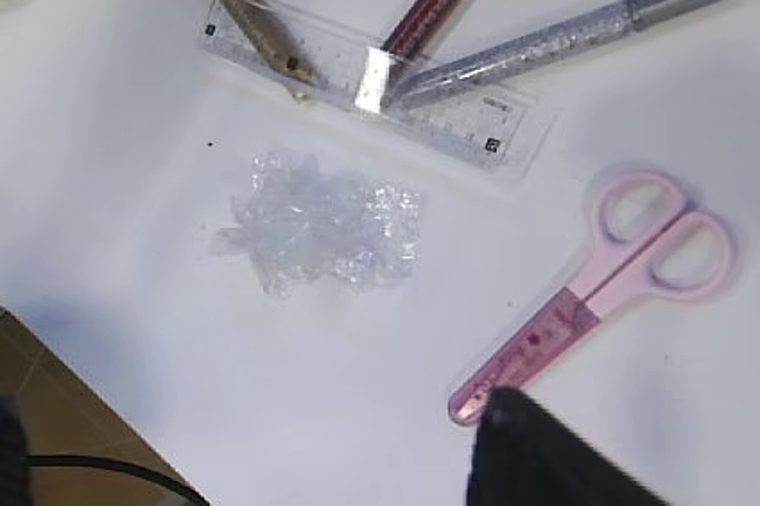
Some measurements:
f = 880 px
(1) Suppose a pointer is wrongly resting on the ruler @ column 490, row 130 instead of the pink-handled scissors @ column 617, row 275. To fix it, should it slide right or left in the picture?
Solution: right
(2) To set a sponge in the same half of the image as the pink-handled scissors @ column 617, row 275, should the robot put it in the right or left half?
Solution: right
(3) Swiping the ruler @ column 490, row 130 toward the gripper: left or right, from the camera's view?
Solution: left
